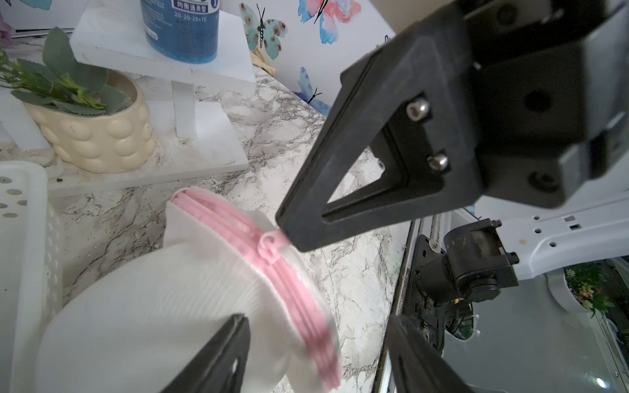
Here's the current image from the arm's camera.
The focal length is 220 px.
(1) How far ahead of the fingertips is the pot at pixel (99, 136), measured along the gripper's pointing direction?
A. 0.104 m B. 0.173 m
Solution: B
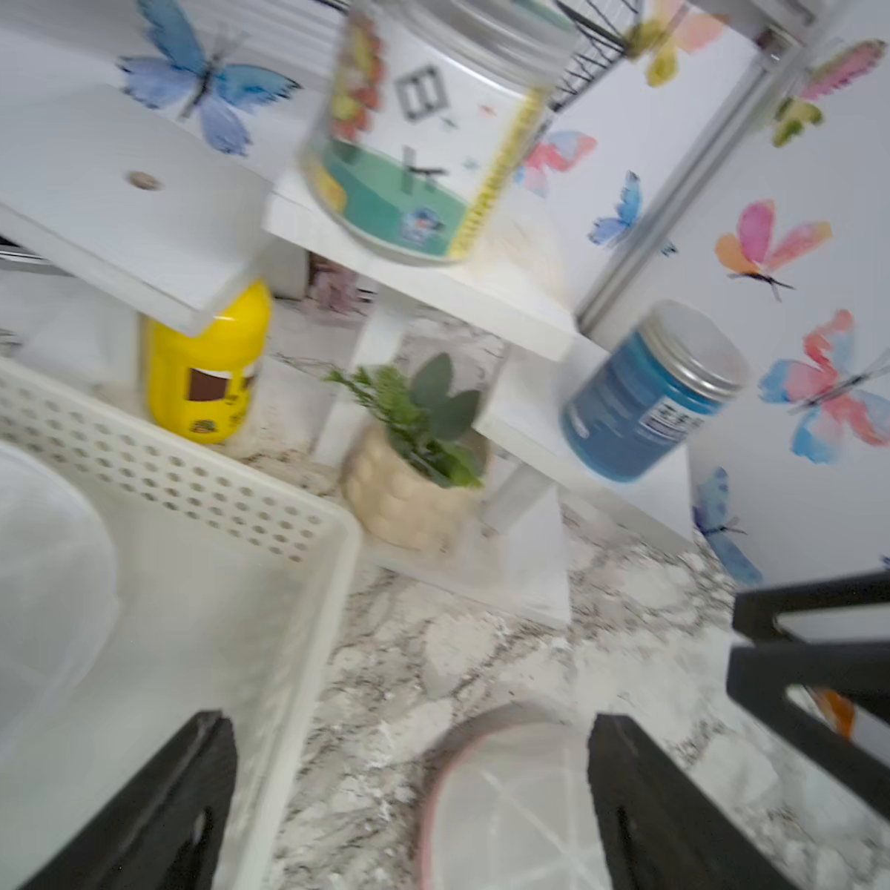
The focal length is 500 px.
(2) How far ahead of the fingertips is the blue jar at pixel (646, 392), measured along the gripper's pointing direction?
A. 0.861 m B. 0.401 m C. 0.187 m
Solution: C
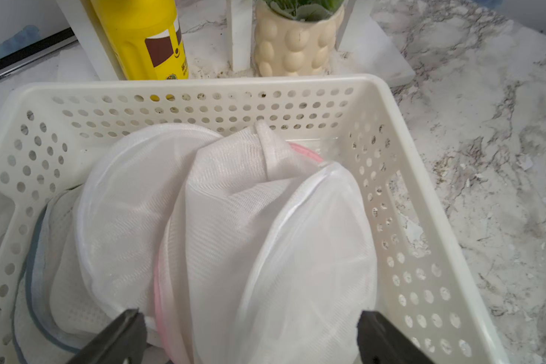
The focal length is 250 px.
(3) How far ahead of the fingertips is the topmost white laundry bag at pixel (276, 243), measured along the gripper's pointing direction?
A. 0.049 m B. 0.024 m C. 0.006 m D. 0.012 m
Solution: A
